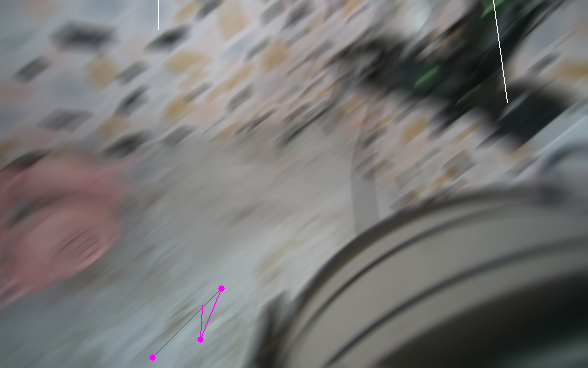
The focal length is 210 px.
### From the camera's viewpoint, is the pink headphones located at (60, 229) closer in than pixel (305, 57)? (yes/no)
Yes.

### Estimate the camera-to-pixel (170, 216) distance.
~40.1 centimetres.

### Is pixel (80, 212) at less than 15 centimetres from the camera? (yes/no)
No.

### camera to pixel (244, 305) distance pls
~37.0 centimetres.

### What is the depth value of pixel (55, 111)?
~32.7 centimetres.

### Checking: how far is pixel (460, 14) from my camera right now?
~50.2 centimetres.

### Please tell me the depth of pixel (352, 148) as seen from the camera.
~74.4 centimetres.

